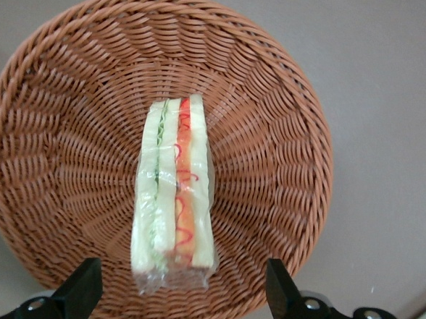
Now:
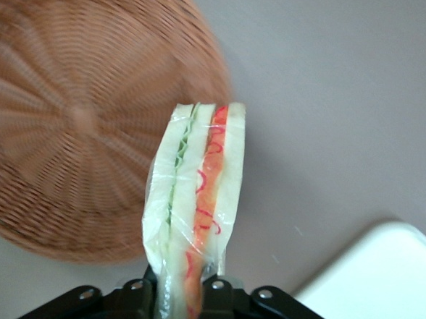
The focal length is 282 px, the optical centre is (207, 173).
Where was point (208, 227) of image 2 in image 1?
moved
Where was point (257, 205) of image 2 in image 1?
[333, 263]
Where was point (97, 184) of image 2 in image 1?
hidden
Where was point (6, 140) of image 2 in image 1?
[71, 197]
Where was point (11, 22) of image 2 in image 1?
[93, 79]
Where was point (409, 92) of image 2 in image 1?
out of view
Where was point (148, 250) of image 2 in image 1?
moved
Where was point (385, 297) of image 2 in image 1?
out of view
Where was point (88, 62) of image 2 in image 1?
hidden
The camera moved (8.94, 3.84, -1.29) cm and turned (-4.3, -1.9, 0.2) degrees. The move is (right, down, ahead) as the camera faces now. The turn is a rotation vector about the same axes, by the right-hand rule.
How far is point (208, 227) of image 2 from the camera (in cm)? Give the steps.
Same point in image 1: it moved, so can't triangulate
Depth ≈ 13.1 cm
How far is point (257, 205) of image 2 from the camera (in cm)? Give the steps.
Same point in image 1: (333, 263)
Lens distortion: small
With the camera's turn undone = (333, 263) rotated by (4.3, 1.9, -0.2) degrees = (342, 241)
Shift in x = 342 - 257 = 85 px
Pixels from centre = 342 - 207 = 135 px
Depth = (focal length × move right - pixels from centre × move ahead) / shift = (282 × 8.94 - 135 × (-1.29)) / 85 = (2521.08 - (-174.15)) / 85 = 2695.23 / 85 = 31.7 cm
